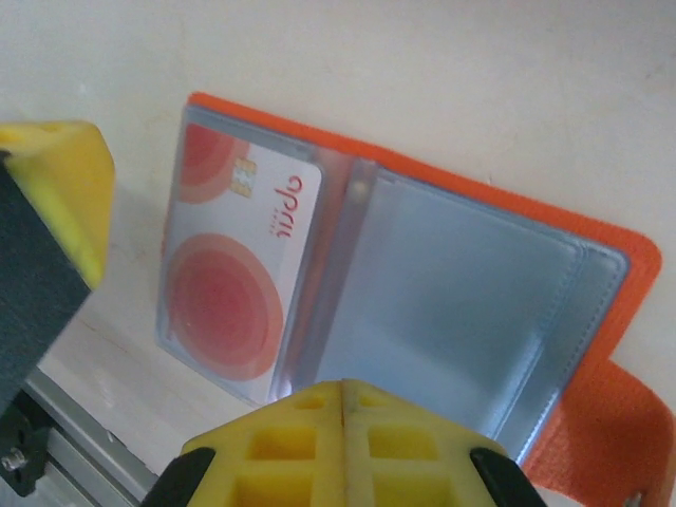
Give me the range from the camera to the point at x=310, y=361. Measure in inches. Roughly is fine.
5
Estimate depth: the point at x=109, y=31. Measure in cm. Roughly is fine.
16
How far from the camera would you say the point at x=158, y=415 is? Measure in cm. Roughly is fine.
19
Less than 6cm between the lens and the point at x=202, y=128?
No
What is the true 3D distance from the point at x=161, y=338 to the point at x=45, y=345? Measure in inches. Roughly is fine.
3
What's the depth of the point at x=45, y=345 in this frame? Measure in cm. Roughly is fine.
9
